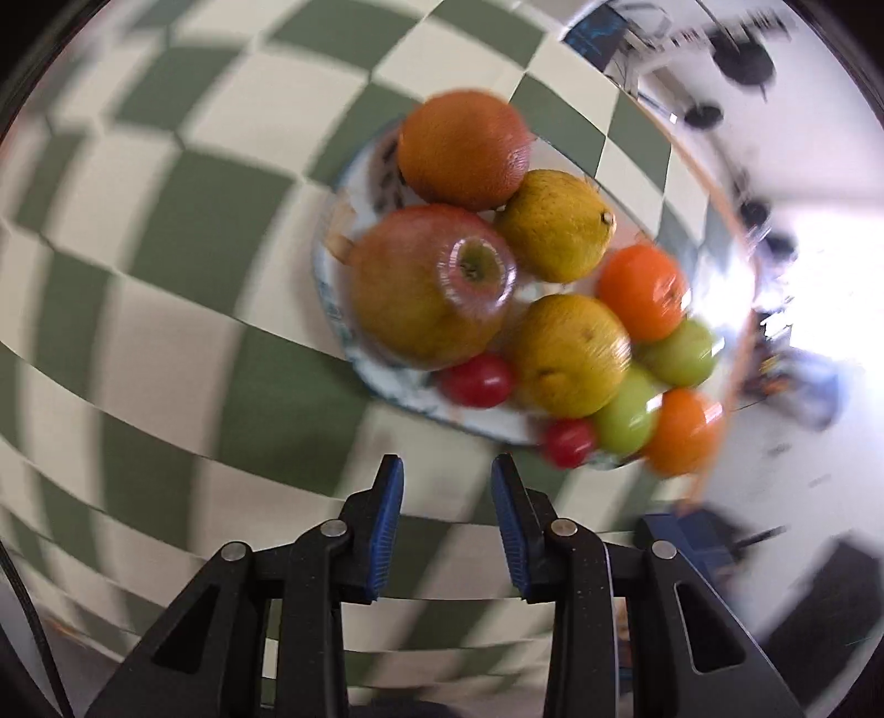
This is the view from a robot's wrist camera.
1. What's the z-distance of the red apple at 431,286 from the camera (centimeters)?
~11.2 centimeters
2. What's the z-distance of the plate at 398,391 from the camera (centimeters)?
~15.7 centimeters
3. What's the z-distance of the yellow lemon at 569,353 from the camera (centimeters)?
~14.8 centimeters
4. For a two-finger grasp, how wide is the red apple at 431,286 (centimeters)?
~6.6 centimeters
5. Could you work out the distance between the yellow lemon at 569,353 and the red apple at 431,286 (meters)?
~0.074 meters
